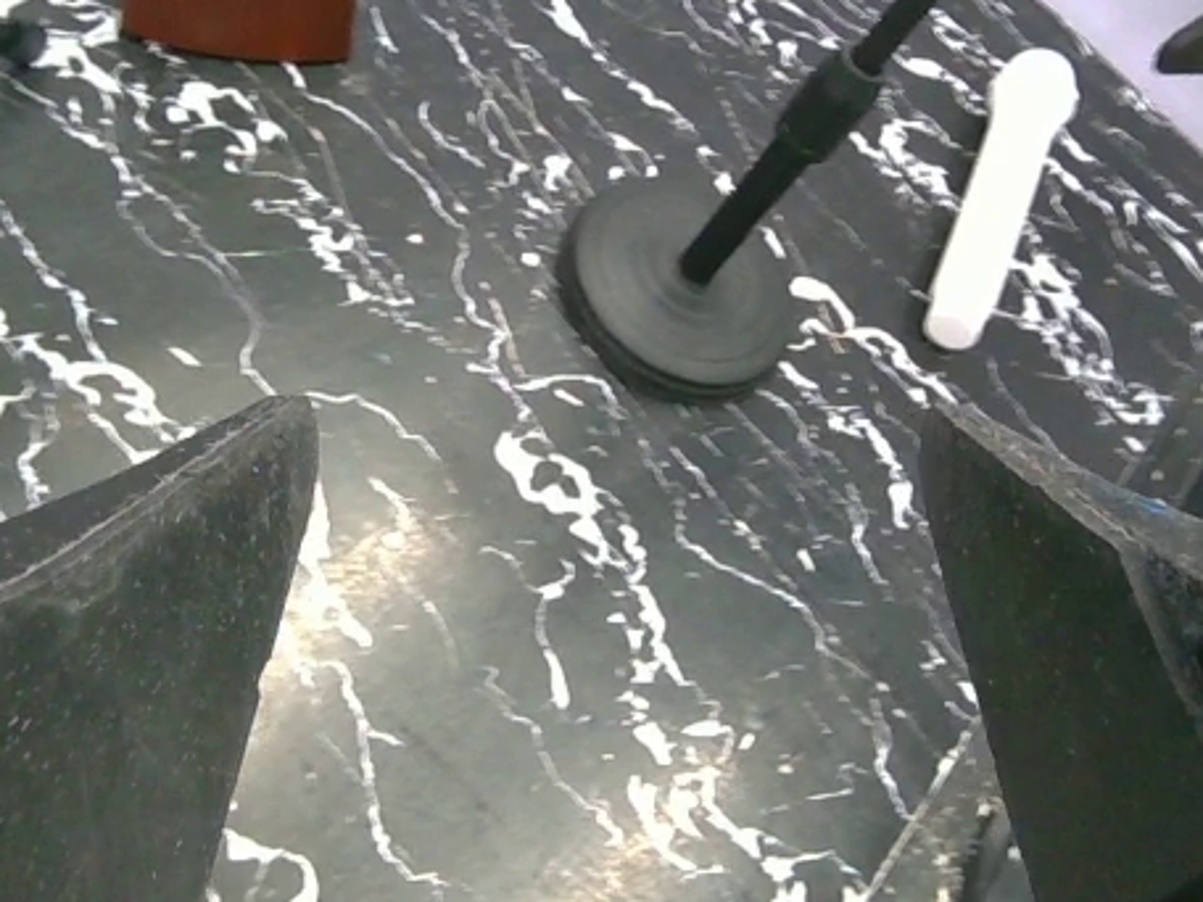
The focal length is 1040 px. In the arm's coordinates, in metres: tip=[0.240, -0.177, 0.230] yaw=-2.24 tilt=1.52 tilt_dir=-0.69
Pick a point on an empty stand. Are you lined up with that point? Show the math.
Empty stand: pixel (681, 307)
Going straight down, the gripper lands at: (344, 751)
Gap right in the image: about 0.107 m
Gap up in the image: about 0.182 m
Image right, in the arm's axes = (cos(yaw), sin(yaw)) = (cos(-2.24), sin(-2.24)) = (-0.620, -0.784)
Image up, in the arm's axes = (-sin(yaw), cos(yaw)) = (0.784, -0.620)
Move = gap right * image right + gap up * image up = 0.107 * (-0.620, -0.784) + 0.182 * (0.784, -0.620) = (0.076, -0.197) m
Goal = tip + move = (0.240, -0.177) + (0.076, -0.197) = (0.316, -0.374) m
Length of the move = sqrt(0.076^2 + (-0.197)^2) = 0.211 m
Lined up (within 0.02 m)? 0.211 >= 0.02, so no
